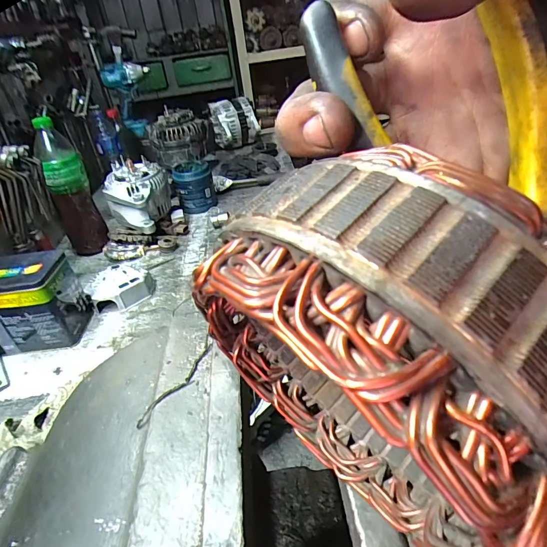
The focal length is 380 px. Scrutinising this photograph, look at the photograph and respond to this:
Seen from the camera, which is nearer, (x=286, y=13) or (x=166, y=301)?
(x=166, y=301)

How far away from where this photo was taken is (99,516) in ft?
0.528

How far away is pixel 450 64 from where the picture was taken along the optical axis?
0.443 ft

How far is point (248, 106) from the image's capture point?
1.313 metres

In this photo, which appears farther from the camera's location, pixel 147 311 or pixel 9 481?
pixel 147 311

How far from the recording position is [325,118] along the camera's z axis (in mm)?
112

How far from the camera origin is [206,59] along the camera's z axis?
1915mm

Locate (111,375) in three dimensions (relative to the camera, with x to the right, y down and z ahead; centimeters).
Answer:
(-9.9, 6.2, 23.4)

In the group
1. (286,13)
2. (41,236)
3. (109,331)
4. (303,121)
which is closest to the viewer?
(303,121)

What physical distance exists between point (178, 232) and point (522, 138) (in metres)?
0.786

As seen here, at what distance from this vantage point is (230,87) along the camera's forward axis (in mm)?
2090

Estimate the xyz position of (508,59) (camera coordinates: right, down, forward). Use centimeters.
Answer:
(7.4, -6.7, 12.0)

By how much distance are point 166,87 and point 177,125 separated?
3.672 ft

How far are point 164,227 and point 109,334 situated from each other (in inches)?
12.43

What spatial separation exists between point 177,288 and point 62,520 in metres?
0.543

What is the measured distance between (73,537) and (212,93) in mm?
2208

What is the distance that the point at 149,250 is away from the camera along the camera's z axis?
81.2cm

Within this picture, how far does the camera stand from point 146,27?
7.195 feet

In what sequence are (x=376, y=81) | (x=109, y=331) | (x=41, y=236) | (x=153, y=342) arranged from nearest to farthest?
1. (x=376, y=81)
2. (x=153, y=342)
3. (x=109, y=331)
4. (x=41, y=236)

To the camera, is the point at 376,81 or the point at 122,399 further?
the point at 122,399

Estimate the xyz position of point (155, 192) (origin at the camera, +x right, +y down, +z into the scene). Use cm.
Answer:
(-25.3, -17.4, 82.5)

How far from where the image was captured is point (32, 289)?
52.9 centimetres

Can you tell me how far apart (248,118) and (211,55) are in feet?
2.781
